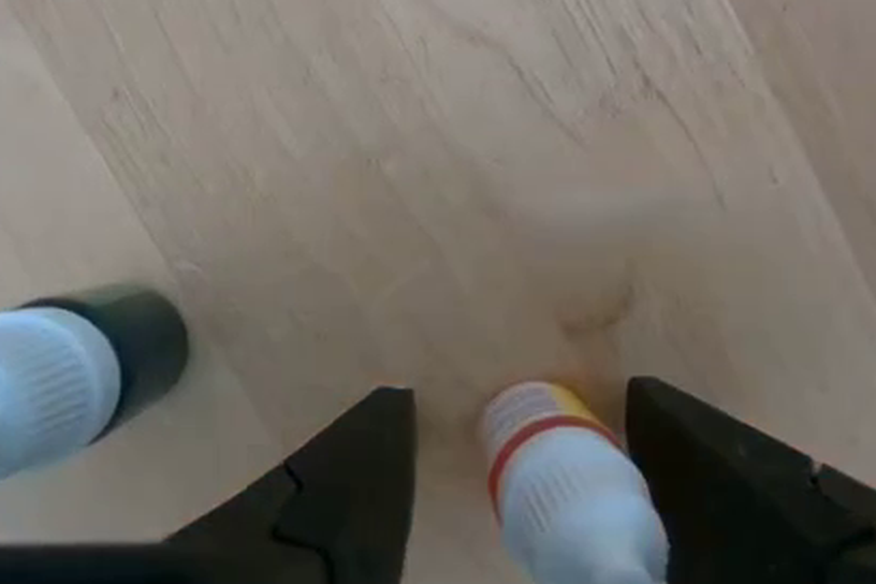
**Question:** how much do we translate the arm in the plane normal to the approach direction to target the white cap at (13, 387)
Answer in inches. Round it. Answer in JSON. Positive means right and up.
**Answer:** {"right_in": -2, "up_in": 1}

**Question:** How far from the camera would you say the white cap at (13, 387) is (inches)? Round it. Answer in JSON.
**Answer:** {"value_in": 3}

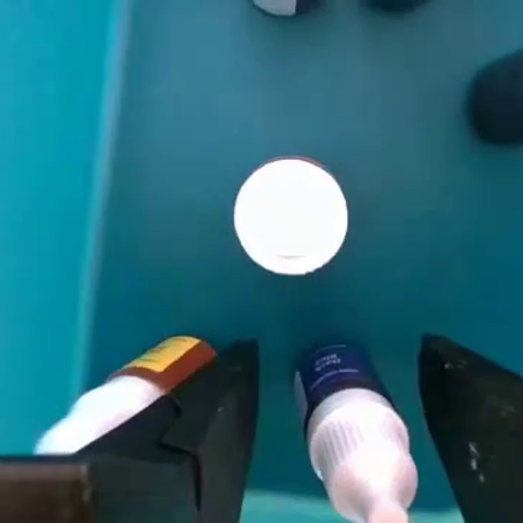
**Question:** How far from the camera would you say the small blue-labelled bottle at (349, 423) is (inches)? Round it. Answer in JSON.
**Answer:** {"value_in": 3}

